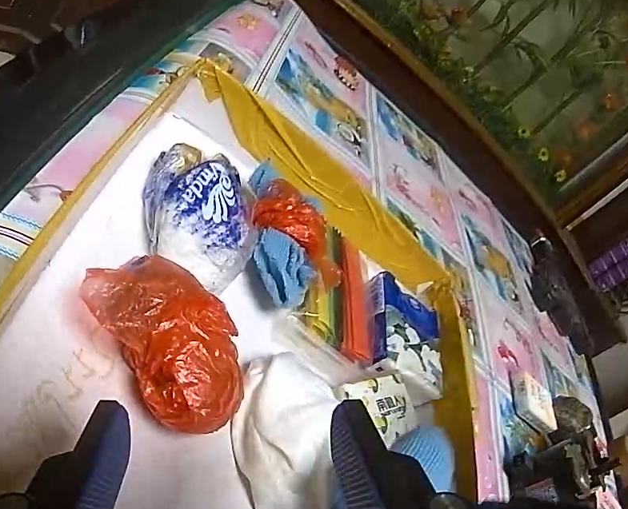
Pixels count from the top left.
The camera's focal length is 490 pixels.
Depth check: which is nearer the camera, point (430, 377) or the crumpled orange plastic bag located at (178, 348)? Answer in a sentence. Answer: Looking at point (430, 377) and the crumpled orange plastic bag located at (178, 348), what sits nearer the lens is the crumpled orange plastic bag located at (178, 348).
Pick the nearer of point (279, 141) and point (190, 314). Answer in a sentence. Answer: In the depth comparison of point (279, 141) and point (190, 314), the closer one is point (190, 314).
Which is the far one, point (385, 139) or point (500, 328)? Answer in a sentence. Answer: When point (385, 139) and point (500, 328) are compared by camera distance, the farther is point (385, 139).
